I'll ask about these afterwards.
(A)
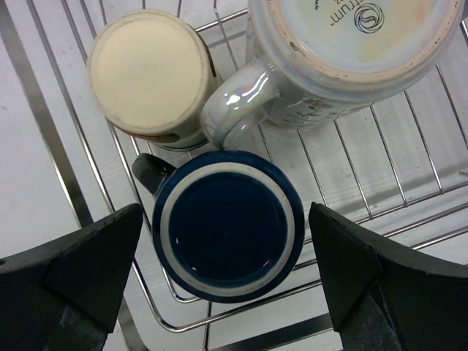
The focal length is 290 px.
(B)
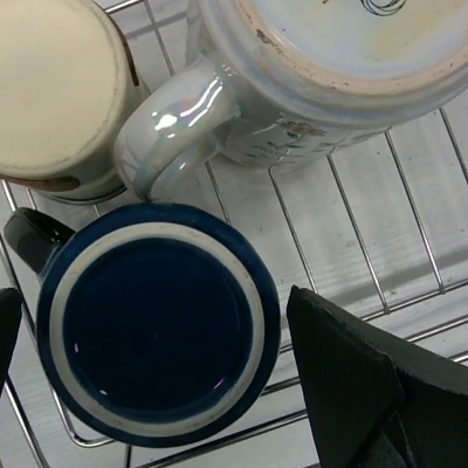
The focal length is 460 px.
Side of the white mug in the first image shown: right.
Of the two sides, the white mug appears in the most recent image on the right.
